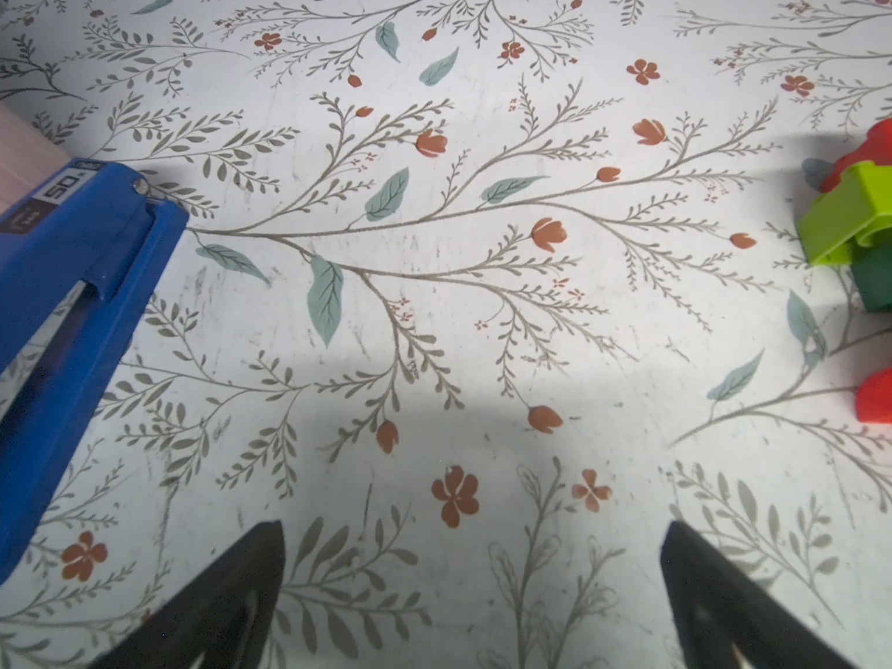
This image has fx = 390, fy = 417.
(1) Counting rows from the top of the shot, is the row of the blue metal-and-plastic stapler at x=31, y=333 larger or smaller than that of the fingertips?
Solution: smaller
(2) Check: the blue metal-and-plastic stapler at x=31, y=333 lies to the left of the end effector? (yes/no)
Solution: yes
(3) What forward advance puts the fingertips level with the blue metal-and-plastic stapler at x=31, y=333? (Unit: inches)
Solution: 2.1 inches
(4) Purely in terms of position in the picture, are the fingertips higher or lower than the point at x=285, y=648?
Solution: higher
